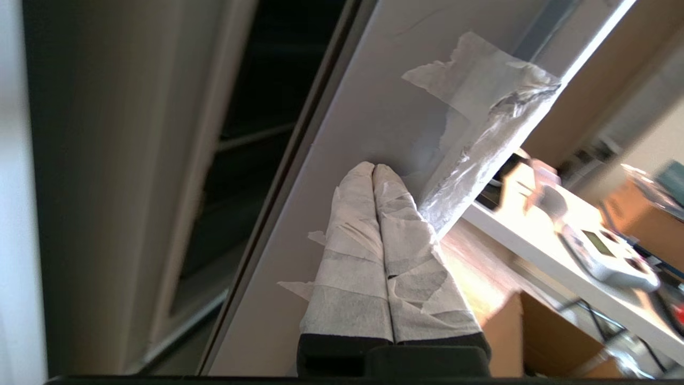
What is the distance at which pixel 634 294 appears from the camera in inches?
25.17

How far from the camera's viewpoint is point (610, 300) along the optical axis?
23.36 inches

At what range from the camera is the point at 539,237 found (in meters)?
0.646

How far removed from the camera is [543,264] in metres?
0.626

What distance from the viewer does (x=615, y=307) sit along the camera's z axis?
59.5 centimetres

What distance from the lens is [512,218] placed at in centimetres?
65.6

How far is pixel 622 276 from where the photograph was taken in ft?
1.985
